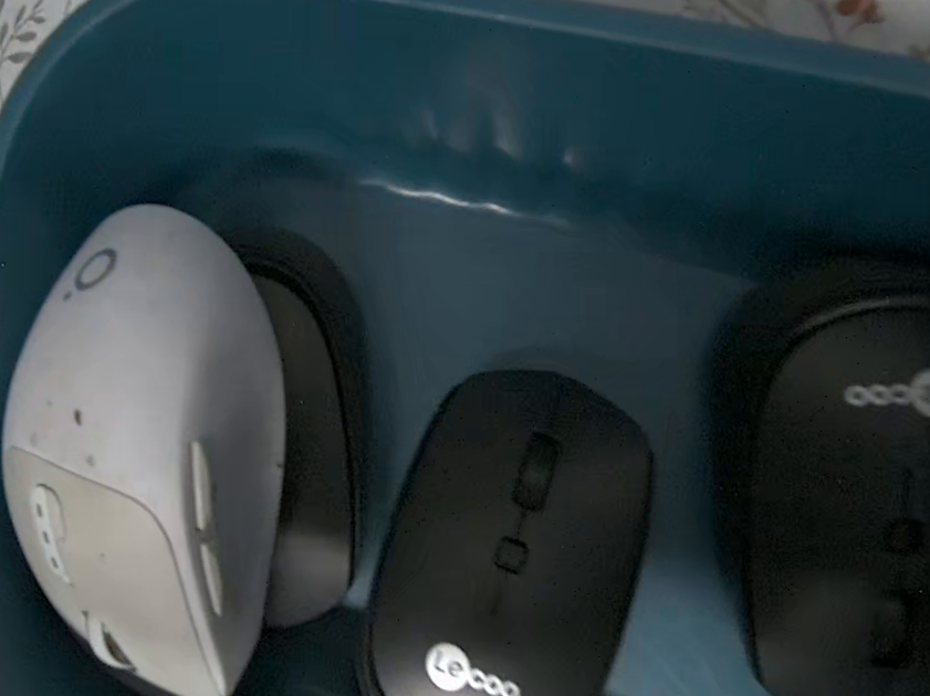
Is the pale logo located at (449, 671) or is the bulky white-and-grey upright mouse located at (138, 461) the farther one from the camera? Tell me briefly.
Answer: That would be the pale logo.
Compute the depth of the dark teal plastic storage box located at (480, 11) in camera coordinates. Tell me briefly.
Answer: Roughly 13.4 cm from the viewpoint.
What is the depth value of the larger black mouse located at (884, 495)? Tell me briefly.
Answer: It's roughly 14.9 cm from the lens.
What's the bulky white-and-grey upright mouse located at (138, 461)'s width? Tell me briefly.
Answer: Around 5.9 cm across.
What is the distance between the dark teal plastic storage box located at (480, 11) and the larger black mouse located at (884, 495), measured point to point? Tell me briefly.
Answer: About 11.8 cm apart.
